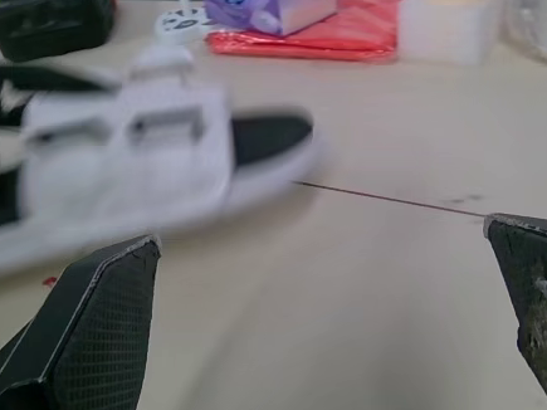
(1) Could you tell me how far apart the spot at pixel (28, 330) and the spot at pixel (195, 15) really are? Give it in mm.
Solution: 568
(2) How much further away from here is the spot at pixel (156, 32) than the spot at pixel (108, 253)? Give it in mm.
Solution: 476
(3) Checking: how far is the spot at pixel (424, 66) from my camera right now? Give it in mm.
Solution: 444
(4) Camera distance of the spot at pixel (28, 330)? Give it in mm.
Solution: 66
(5) Is the spot at pixel (242, 310) nearer than 100 mm to the camera or not?
Solution: No
(6) From the camera's point of view, which is nearer: the spot at pixel (498, 250) or the spot at pixel (195, 15)?
Solution: spot at pixel (498, 250)
